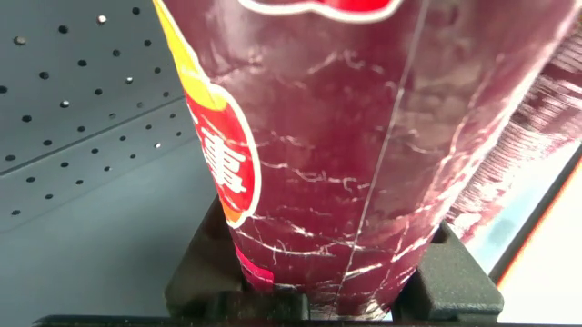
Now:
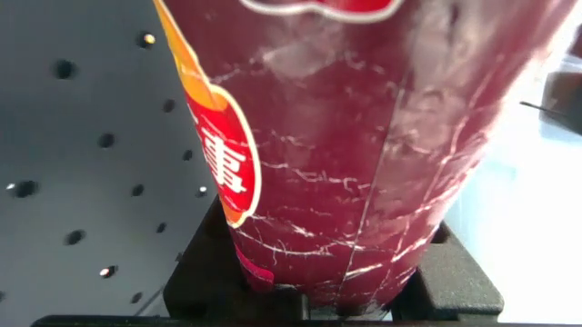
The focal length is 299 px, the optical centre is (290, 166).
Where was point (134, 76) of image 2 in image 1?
out of view
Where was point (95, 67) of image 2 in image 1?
out of view
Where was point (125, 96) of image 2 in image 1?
out of view
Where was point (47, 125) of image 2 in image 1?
out of view
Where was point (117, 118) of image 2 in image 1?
out of view
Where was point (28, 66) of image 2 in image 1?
out of view
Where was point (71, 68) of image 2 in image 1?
out of view
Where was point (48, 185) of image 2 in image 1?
out of view
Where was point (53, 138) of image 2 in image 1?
out of view
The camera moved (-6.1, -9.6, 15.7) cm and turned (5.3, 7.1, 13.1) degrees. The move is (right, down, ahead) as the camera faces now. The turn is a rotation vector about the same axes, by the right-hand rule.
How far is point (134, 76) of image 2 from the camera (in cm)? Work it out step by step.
Match in image 1: out of view, so can't triangulate
Estimated depth ≈ 8.8 cm
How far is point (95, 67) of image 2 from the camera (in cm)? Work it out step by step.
Match in image 1: out of view, so can't triangulate
Estimated depth ≈ 7.9 cm
